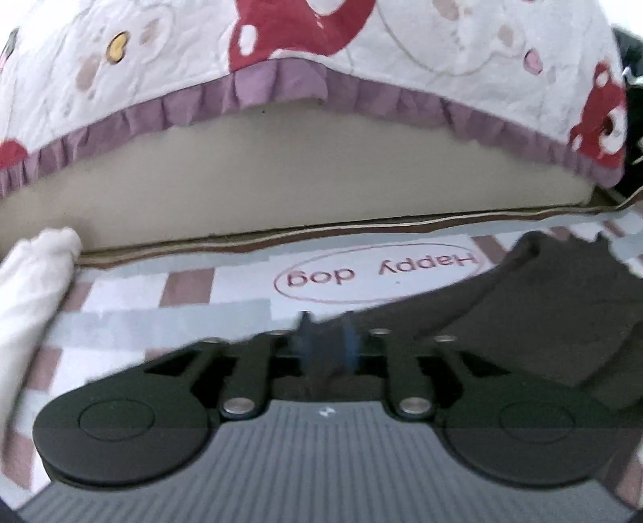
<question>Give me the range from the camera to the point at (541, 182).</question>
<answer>It's roughly 48.0 centimeters from the lens.</answer>
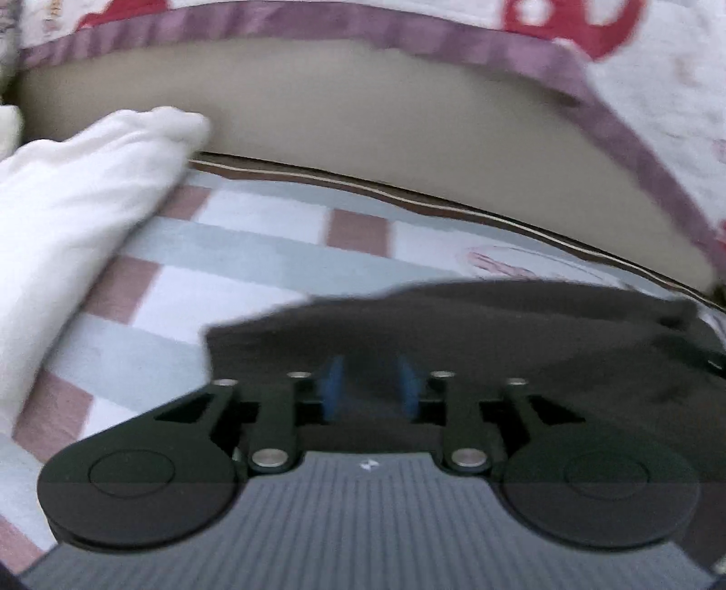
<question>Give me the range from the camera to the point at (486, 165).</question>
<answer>It's roughly 38.4 centimeters from the lens.</answer>
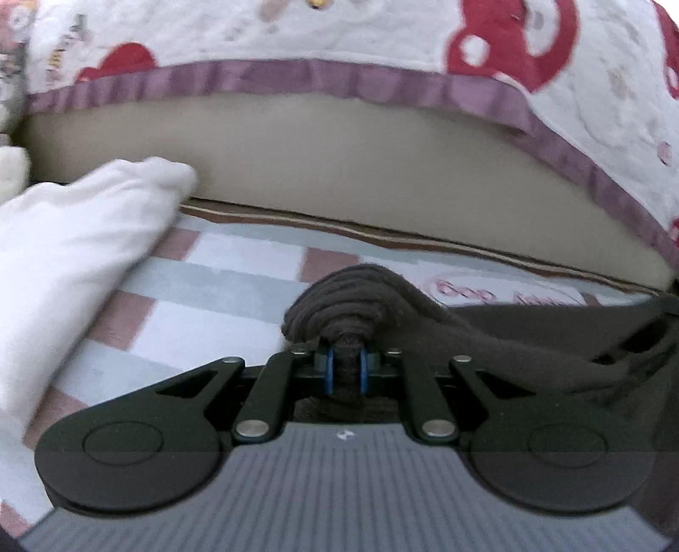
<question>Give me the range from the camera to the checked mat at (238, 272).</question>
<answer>It's roughly 35.1 centimeters from the lens.</answer>
